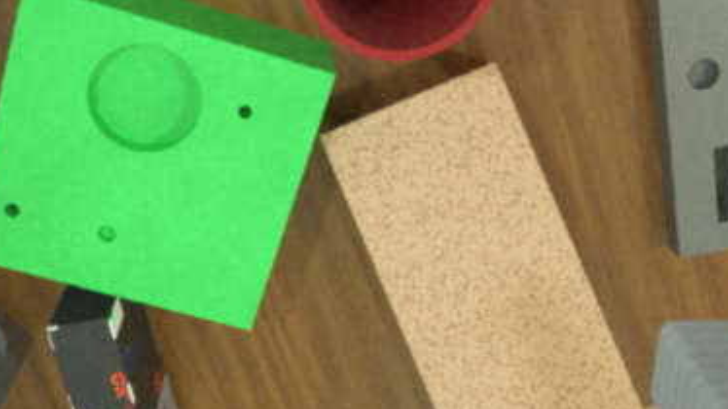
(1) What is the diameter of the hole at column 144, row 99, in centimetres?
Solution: 5
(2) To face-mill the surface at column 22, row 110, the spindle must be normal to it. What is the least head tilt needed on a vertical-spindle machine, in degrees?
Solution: 0
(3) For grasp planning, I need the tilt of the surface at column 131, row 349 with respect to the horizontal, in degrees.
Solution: 90
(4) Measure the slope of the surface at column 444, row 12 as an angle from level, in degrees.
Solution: 90
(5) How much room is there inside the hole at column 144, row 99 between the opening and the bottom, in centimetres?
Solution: 1
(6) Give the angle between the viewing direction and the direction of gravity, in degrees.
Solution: 25
